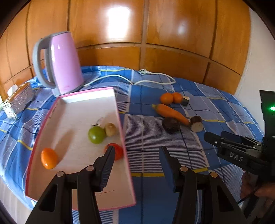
point (x=86, y=110) distance from the orange fruit near (x=49, y=158) - 16 cm
distance camera to the orange fruit near (x=49, y=158) - 12 cm
the kiwi near (x=110, y=129) distance from viewpoint - 19 cm
